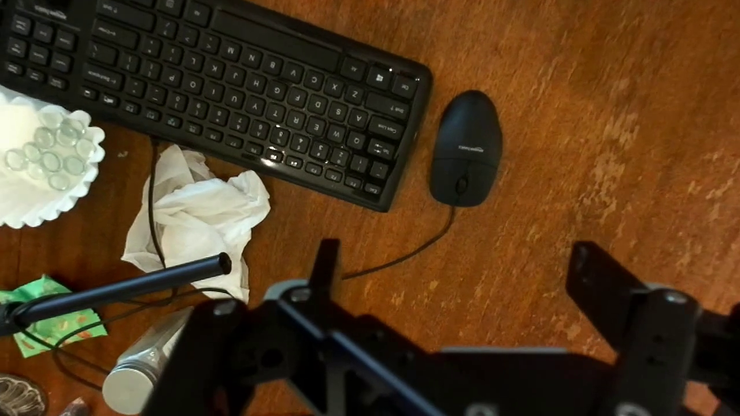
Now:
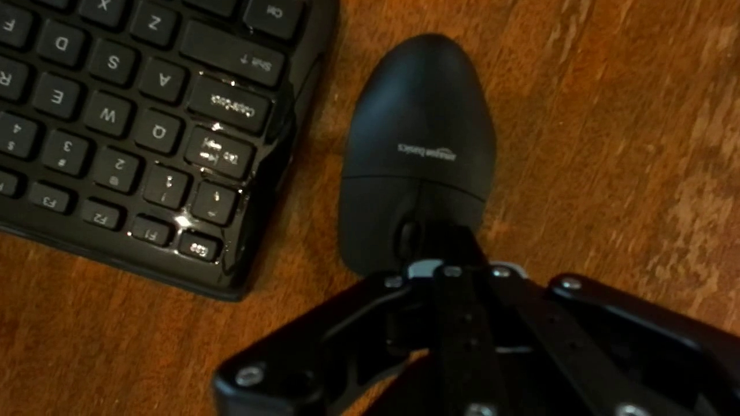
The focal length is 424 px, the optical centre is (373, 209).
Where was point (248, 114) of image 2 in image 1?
[394, 132]
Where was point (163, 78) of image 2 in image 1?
[358, 117]
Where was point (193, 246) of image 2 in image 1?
[370, 188]
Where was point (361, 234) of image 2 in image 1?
[441, 183]
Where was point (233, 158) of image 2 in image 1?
[387, 151]
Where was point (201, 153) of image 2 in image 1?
[374, 149]
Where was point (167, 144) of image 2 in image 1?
[360, 145]
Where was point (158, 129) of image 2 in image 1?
[356, 139]
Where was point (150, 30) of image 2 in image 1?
[352, 97]
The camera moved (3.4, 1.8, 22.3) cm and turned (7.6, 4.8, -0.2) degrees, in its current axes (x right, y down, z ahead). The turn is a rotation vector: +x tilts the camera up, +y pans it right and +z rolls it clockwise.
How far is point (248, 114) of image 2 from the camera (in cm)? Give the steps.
In image 1: (394, 132)
Lens distortion: small
With the camera's turn undone = (394, 132) rotated by (-7.6, -4.8, 0.2) degrees = (359, 189)
Shift in x = 359 - 248 = 111 px
Pixels from centre = 359 - 373 = -14 px
Depth = (focal length * move right - pixels from centre * move ahead) / shift = (424 * 3.4 - (-14) * 22.3) / 111 = (1441.6 - (-312.2)) / 111 = 1753.8 / 111 = 15.8 cm
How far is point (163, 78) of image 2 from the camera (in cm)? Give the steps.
In image 1: (358, 117)
Lens distortion: small
With the camera's turn undone = (358, 117) rotated by (-7.6, -4.8, 0.2) degrees = (323, 174)
Shift in x = 323 - 163 = 160 px
Pixels from centre = 323 - 373 = -50 px
Depth = (focal length * move right - pixels from centre * move ahead) / shift = (424 * 3.4 - (-50) * 22.3) / 160 = (1441.6 - (-1115)) / 160 = 2556.6 / 160 = 16.0 cm
